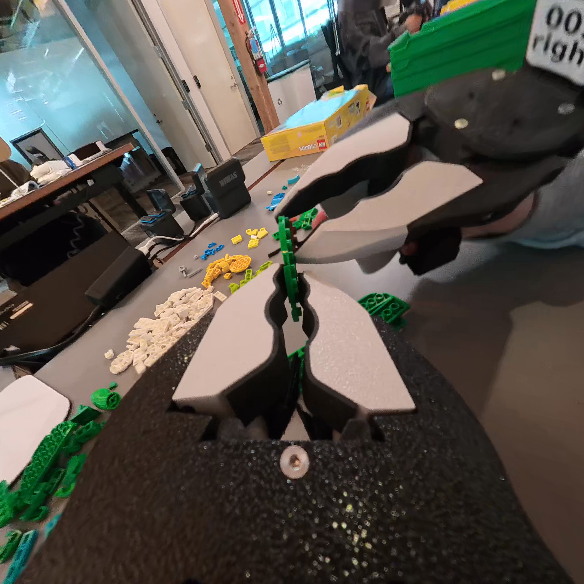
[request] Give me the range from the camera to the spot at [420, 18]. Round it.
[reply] 1.27 m.
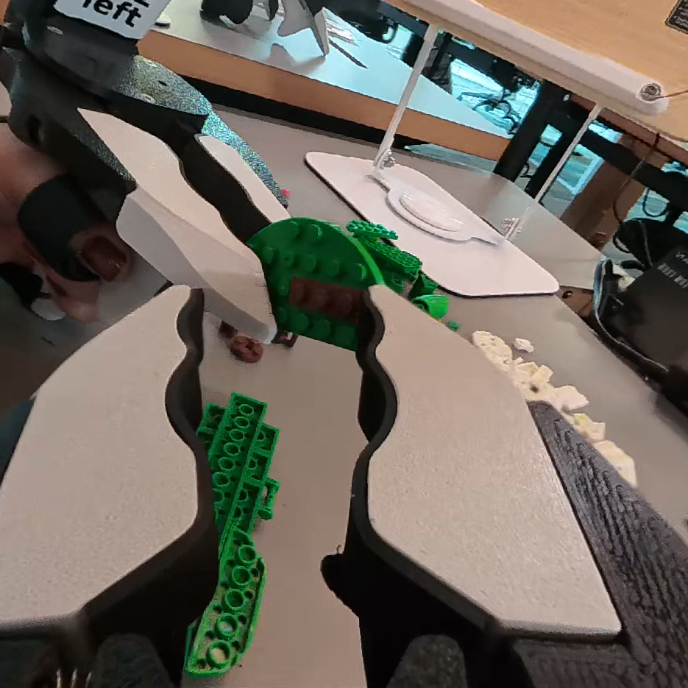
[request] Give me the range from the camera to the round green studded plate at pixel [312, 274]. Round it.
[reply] 0.16 m.
